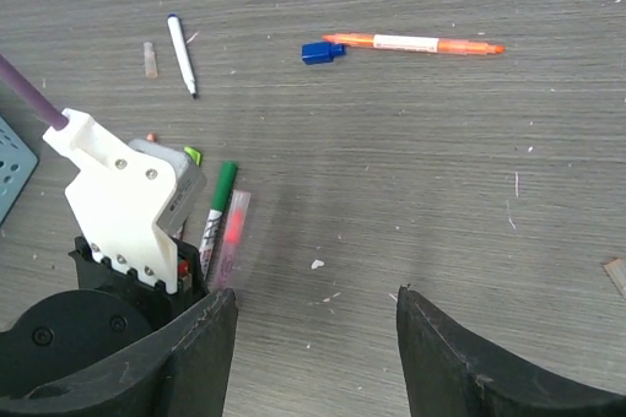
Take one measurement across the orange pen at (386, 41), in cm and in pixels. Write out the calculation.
Physical size ~ 13.6 cm
Edge pixels: (323, 38), (503, 49)
Size in pixels = sqrt((503 - 323)**2 + (49 - 38)**2) = 180 px
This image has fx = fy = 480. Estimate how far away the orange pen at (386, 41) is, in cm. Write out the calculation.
Depth = focal length * physical size / size in pixels = 480 * 13.6 / 180 = 36.3 cm
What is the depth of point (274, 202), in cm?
38.9
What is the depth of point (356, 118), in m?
0.368
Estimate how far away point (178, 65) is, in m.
0.438
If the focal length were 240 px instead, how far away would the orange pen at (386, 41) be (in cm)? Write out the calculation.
Depth = focal length * physical size / size in pixels = 240 * 13.6 / 180 = 18.1 cm
